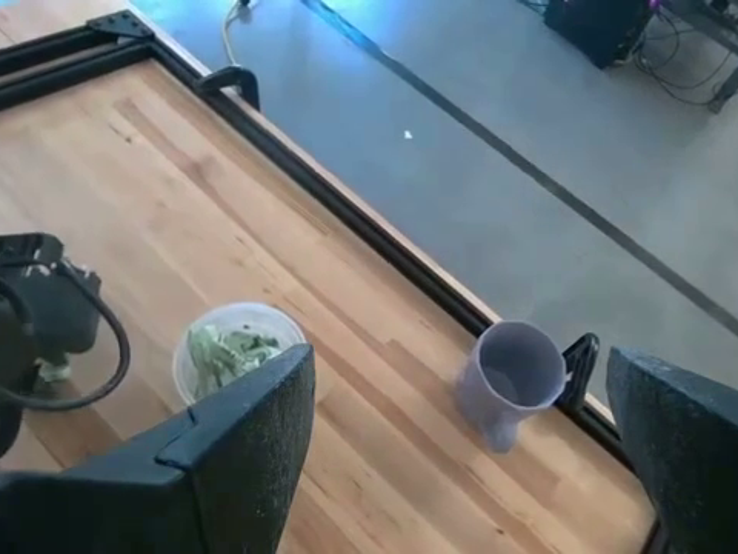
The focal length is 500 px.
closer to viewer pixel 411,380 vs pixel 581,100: pixel 411,380
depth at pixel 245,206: 0.61 m
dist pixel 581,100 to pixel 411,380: 2.22 m
